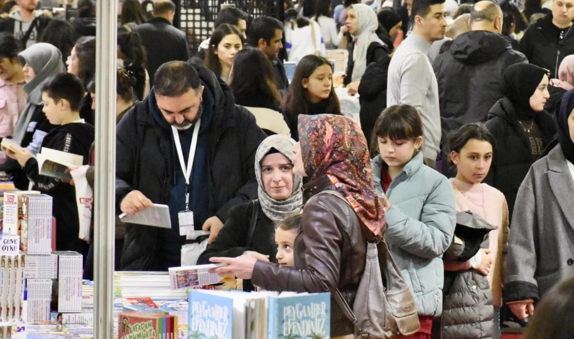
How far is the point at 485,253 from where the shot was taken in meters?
7.47

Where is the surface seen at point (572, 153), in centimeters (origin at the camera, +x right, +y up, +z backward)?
(115, 7, -682)

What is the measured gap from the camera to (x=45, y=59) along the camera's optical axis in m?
10.6

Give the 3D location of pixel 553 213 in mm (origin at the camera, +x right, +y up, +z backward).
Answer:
(1064, -176, -6792)

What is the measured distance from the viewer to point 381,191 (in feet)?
23.8

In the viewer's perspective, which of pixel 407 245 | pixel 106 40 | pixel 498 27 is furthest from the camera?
pixel 498 27

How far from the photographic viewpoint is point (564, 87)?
36.0ft

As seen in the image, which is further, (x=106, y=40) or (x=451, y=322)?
(x=451, y=322)

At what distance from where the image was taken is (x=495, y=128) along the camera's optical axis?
9.70m

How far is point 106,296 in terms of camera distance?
4222mm

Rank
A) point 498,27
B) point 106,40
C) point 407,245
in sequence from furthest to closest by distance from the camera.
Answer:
point 498,27 > point 407,245 > point 106,40

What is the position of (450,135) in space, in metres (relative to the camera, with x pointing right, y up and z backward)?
(0.83, 0.17, -8.59)

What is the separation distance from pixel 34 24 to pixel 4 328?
749 centimetres

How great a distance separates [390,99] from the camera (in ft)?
33.7

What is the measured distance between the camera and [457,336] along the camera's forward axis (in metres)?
7.23

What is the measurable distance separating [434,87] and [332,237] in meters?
5.16

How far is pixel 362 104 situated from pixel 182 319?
5569 mm

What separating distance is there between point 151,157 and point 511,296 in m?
1.68

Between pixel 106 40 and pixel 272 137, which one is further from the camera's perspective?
pixel 272 137

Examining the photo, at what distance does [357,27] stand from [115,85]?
1375cm

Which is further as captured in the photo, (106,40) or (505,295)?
(505,295)

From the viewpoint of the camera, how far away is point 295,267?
512 centimetres

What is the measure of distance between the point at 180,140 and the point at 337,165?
228 cm
